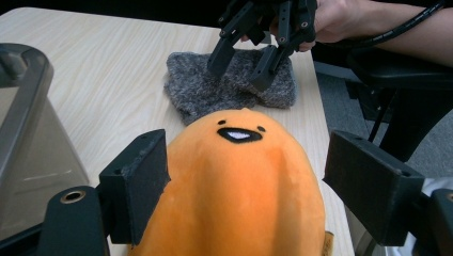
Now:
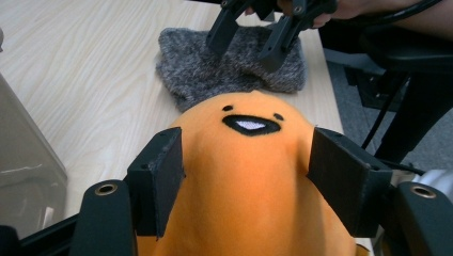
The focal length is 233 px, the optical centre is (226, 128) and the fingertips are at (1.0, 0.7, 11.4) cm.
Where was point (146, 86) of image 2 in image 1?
[156, 103]
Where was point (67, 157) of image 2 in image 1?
[88, 164]
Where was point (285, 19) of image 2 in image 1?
[272, 47]
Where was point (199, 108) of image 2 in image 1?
[199, 122]
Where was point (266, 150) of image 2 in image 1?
[249, 153]
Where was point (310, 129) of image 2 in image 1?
[289, 139]
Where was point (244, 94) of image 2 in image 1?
[235, 111]
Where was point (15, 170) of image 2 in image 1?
[45, 176]
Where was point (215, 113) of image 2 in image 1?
[211, 126]
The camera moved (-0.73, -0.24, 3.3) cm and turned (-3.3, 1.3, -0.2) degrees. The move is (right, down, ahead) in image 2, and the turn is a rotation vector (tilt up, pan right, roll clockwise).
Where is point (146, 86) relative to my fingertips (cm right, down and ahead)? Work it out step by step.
Same point in image 1: (156, 103)
Lens distortion: small
Without the rotation = (156, 103) rotated by (3.3, -1.3, 0.2) degrees = (150, 89)
Parallax in x = 150 - 146 = 4 px, too small to triangulate
Depth ~ 27.2 cm
Right of the camera = (x - centre x) * depth / focal length = (146 - 226) * 27.2 / 233 = -9.3 cm
Down from the camera = (y - centre y) * depth / focal length = (86 - 128) * 27.2 / 233 = -4.9 cm
Offset = (right, down, depth) - fingertips = (-9.3, -4.9, 27.2) - (1.0, 0.7, 11.4) = (-10.3, -5.6, 15.8) cm
Between the fingers? no
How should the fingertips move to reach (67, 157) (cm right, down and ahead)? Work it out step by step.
Same point in image 1: (88, 164)
Lens distortion: small
Without the rotation = (88, 164) rotated by (3.3, -1.3, 0.2) degrees = (82, 150)
Parallax in x = 82 - 67 = 15 px
Pixels from centre = 82 - 226 = -144 px
Depth = (focal length * move right - pixels from centre * move ahead) / parallax = (233 * (-0.73) - (-144) * 3.3) / 15 = (-170.09 - (-475.2)) / 15 = 305.11 / 15 = 20.3 cm
Right of the camera ~ -14.0 cm
Down from the camera ~ 2.6 cm
Offset = (right, down, depth) - fingertips = (-14.0, 2.6, 20.3) - (1.0, 0.7, 11.4) = (-15.0, 1.9, 8.9) cm
Between the fingers? no
